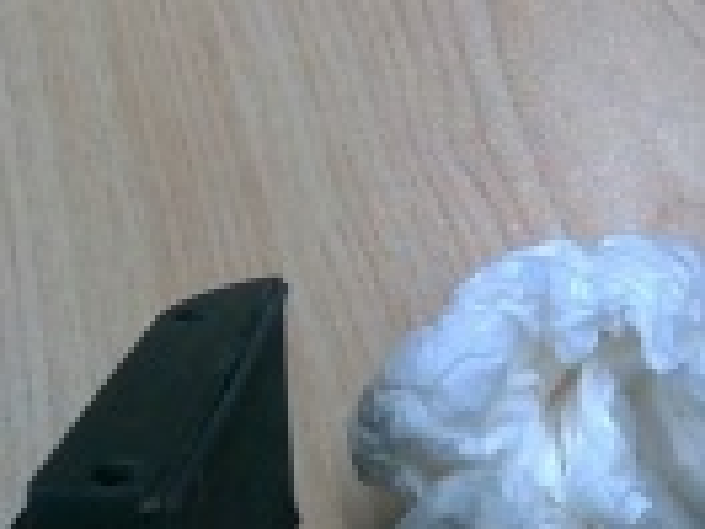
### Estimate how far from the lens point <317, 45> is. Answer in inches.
Approx. 5.8 inches

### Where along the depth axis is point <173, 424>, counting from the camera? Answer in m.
Approx. 0.076 metres

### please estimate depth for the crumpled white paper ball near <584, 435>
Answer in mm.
Approx. 99 millimetres

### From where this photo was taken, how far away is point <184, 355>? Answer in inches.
Approx. 3.4 inches

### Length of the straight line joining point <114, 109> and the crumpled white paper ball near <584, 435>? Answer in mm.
Approx. 77 millimetres

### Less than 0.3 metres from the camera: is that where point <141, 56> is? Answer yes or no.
Yes

